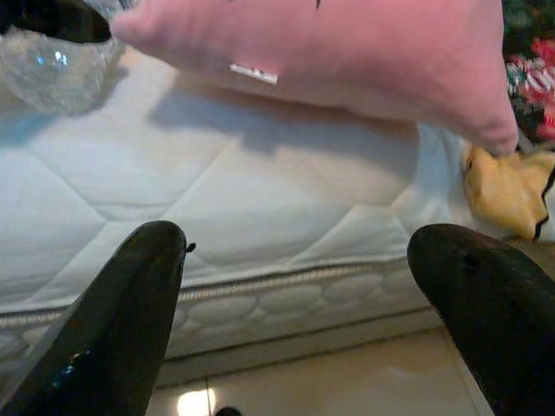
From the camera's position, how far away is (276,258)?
30.9 cm

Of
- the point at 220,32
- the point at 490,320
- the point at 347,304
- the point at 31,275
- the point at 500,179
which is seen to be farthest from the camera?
the point at 347,304

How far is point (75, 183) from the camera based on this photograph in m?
0.26

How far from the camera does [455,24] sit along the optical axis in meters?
0.22

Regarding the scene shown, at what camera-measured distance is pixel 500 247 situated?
0.07 metres

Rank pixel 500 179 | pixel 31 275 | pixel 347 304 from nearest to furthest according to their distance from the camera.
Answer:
pixel 31 275, pixel 500 179, pixel 347 304

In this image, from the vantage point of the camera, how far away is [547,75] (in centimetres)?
34.7

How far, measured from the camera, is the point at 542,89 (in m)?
0.34

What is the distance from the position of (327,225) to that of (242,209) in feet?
0.24

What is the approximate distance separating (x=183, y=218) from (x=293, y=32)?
0.15m

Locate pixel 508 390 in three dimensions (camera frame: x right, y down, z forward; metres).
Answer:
(0.044, 0.035, 0.068)

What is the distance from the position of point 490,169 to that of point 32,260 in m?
0.38

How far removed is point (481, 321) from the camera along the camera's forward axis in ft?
0.24

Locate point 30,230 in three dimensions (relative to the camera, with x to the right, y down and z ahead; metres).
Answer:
(-0.174, 0.016, 0.250)

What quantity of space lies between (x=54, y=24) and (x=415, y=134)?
11.45 inches

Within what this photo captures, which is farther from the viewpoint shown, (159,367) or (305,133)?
(305,133)

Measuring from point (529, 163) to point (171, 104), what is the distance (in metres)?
0.32

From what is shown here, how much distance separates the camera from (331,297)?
0.39 metres

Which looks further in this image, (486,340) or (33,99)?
(33,99)

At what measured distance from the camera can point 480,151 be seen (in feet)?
1.08

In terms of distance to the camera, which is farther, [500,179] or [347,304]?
[347,304]

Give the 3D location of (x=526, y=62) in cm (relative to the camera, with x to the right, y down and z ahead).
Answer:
(24.6, -14.4, 35.3)

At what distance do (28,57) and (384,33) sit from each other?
0.27 meters
